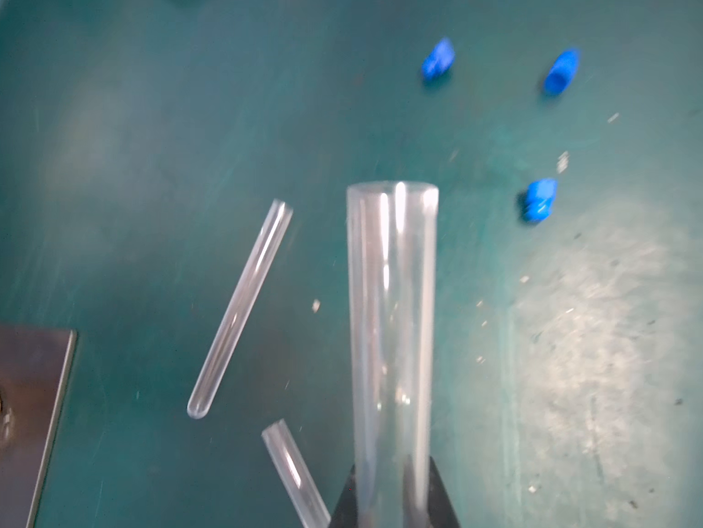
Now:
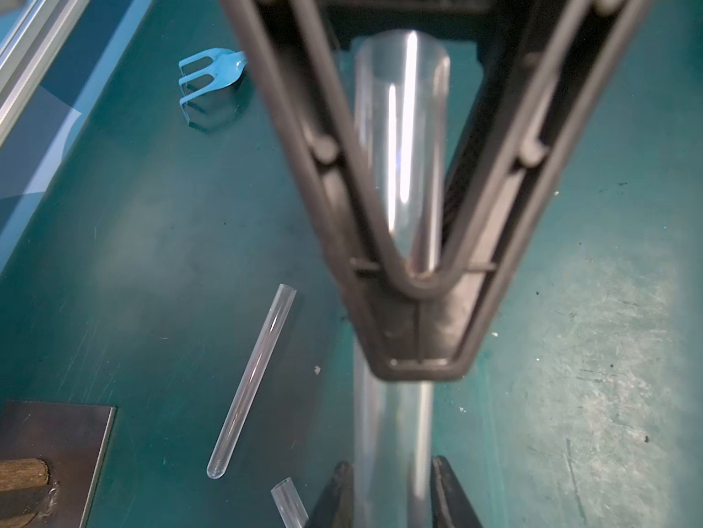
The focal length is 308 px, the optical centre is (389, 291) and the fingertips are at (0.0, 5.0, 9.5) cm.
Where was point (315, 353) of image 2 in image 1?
[313, 286]
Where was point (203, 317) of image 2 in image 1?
[178, 235]
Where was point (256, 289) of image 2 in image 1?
[244, 207]
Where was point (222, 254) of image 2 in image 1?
[200, 161]
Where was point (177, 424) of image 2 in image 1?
[151, 355]
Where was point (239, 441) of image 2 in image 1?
[224, 378]
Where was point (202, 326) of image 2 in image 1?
[178, 246]
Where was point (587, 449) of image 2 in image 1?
[613, 409]
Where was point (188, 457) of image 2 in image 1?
[165, 392]
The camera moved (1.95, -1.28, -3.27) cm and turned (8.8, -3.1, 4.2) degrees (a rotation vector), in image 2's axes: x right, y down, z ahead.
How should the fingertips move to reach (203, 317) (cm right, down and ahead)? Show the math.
In image 1: (178, 235)
Lens distortion: small, but non-square pixels can throw off triangulation
Depth ≈ 28.0 cm
Right of the camera ≈ -16.9 cm
Down from the camera ≈ 2.1 cm
From the fingertips = (right, down, depth) − fingertips = (-16.9, 2.1, 28.0) − (0.0, 5.0, 9.5) = (-16.9, -2.9, 18.5) cm
Would closing now pinch that exact spot? no
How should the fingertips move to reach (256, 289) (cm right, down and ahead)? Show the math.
In image 1: (244, 207)
Lens distortion: small, but non-square pixels can throw off triangulation
Depth ≈ 27.5 cm
Right of the camera = (x − centre x) × depth / focal length = (256 − 389) × 27.5 / 308 = -11.9 cm
Down from the camera = (y − centre y) × depth / focal length = (289 − 291) × 27.5 / 308 = -0.2 cm
From the fingertips = (right, down, depth) − fingertips = (-11.9, -0.2, 27.5) − (0.0, 5.0, 9.5) = (-11.9, -5.2, 18.0) cm
Would closing now pinch that exact spot? no
